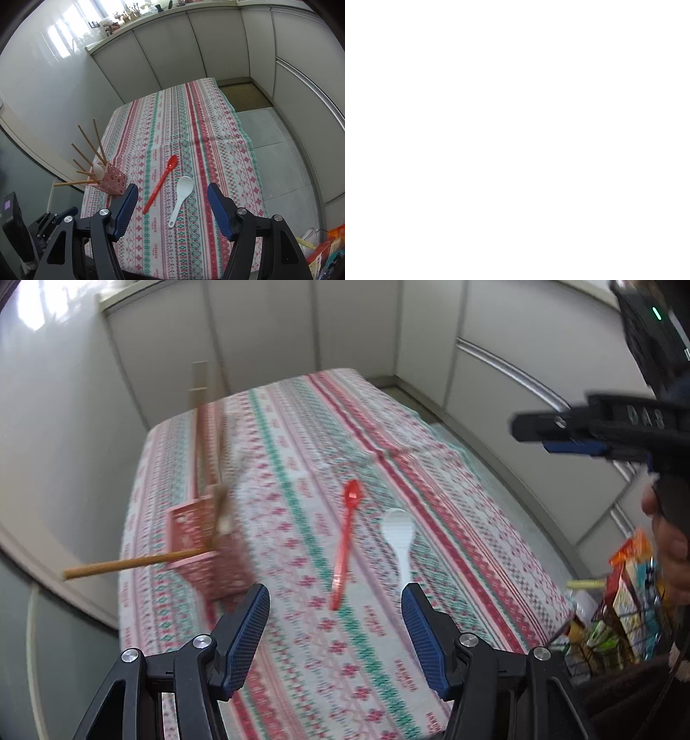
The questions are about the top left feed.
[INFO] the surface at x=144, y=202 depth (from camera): 34.8 centimeters.
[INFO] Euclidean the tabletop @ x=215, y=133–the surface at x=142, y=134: 28.4 centimeters.
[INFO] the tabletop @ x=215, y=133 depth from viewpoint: 39.3 centimeters.
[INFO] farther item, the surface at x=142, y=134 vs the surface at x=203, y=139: The surface at x=142, y=134.
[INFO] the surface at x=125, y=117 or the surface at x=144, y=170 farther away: The surface at x=125, y=117.
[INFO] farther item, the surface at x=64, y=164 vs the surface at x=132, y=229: The surface at x=64, y=164.
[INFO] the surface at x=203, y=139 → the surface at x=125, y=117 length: 44.3 centimeters.
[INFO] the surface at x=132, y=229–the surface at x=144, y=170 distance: 18.8 centimeters.
